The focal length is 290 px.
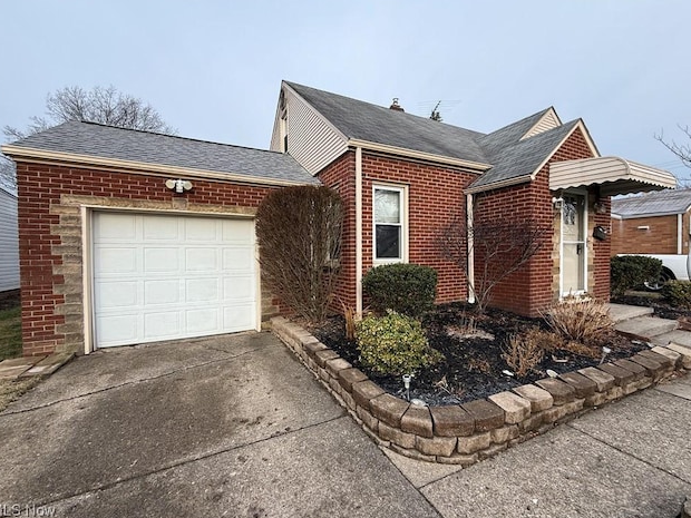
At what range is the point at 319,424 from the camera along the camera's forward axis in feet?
9.03

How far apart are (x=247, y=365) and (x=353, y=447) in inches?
87.6

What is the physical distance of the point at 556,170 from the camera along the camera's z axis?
222 inches

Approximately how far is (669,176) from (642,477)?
6.01 metres

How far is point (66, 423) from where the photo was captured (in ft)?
9.16

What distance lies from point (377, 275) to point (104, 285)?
4.55 meters

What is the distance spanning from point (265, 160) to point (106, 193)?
3.27 metres

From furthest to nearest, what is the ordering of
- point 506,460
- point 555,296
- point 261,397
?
point 555,296
point 261,397
point 506,460

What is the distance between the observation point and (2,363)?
13.3 feet

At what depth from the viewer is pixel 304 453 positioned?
2356 mm

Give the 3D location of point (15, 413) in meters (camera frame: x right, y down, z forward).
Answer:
(-3.40, 1.59, 2.97)

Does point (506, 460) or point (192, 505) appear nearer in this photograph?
point (192, 505)

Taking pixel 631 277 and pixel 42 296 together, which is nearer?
pixel 42 296

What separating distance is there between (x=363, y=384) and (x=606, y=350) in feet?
11.2

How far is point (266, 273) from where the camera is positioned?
556 centimetres

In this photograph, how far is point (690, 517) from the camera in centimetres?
158

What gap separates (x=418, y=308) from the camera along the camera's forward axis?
5039mm

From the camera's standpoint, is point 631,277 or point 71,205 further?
point 631,277

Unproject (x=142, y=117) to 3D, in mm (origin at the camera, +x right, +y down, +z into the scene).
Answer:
(-11889, -8269, 16924)

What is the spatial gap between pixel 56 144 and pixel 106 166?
0.83 meters

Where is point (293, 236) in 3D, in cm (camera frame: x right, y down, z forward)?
(-85, -37, 479)

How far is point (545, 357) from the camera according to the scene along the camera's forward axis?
3747 millimetres

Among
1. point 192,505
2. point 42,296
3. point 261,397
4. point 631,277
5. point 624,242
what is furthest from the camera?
point 624,242
